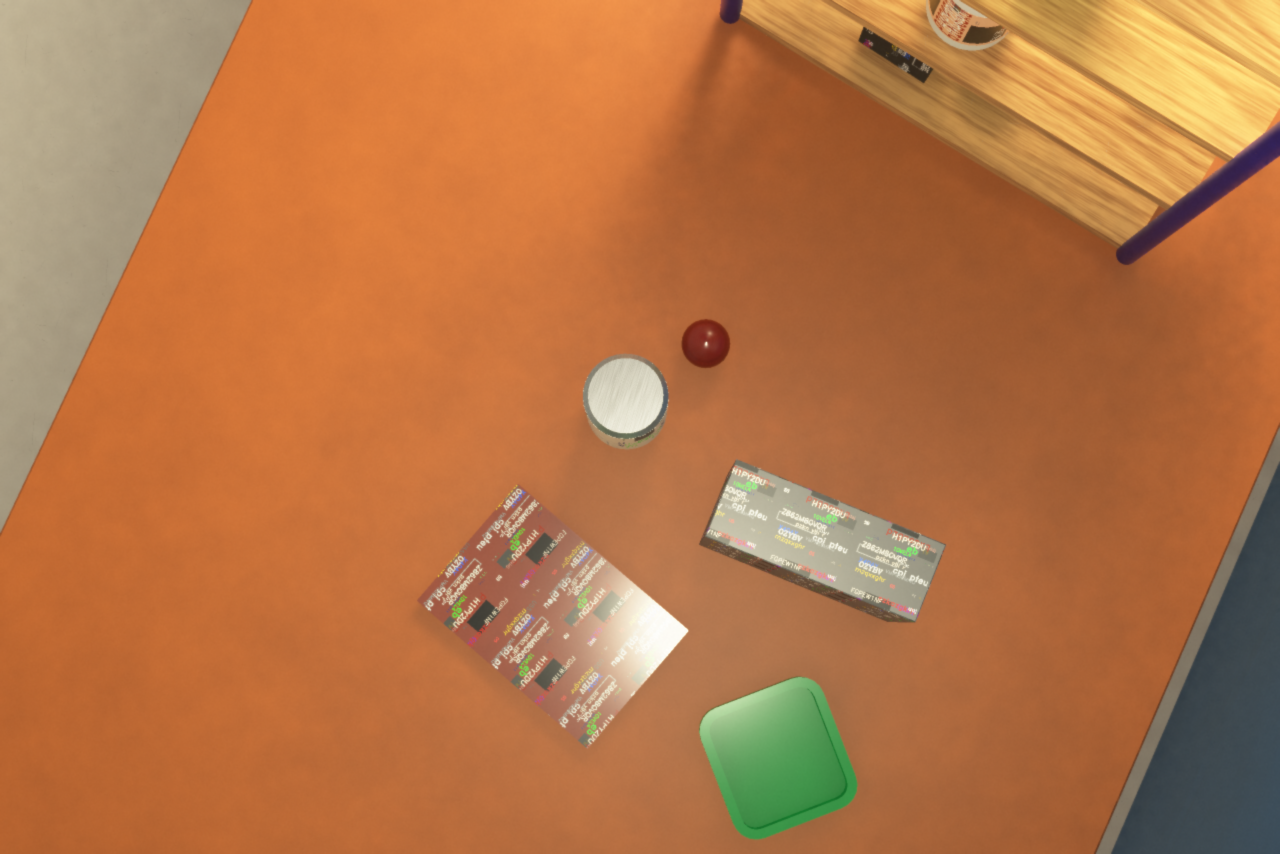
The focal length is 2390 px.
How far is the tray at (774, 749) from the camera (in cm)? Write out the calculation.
Actual size: about 11.1 cm
Endpoints: (752, 692), (803, 822)
Size in the image = sqrt((803 - 752)^2 + (822 - 692)^2) = 140 px
Distance = focal length * actual size / size in the image = 2390 * 11.1 / 140 = 189.5 cm
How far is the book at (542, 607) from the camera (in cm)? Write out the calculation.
Actual size: about 18.2 cm
Endpoints: (467, 542), (637, 689)
Size in the image = sqrt((637 - 467)^2 + (689 - 542)^2) = 225 px
Distance = focal length * actual size / size in the image = 2390 * 18.2 / 225 = 193.3 cm
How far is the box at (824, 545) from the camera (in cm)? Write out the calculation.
Actual size: about 16.8 cm
Endpoints: (716, 501), (928, 587)
Size in the image = sqrt((928 - 716)^2 + (587 - 501)^2) = 229 px
Distance = focal length * actual size / size in the image = 2390 * 16.8 / 229 = 175.3 cm
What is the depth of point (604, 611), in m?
1.939
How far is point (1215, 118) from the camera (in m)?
1.586
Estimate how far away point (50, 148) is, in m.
2.672
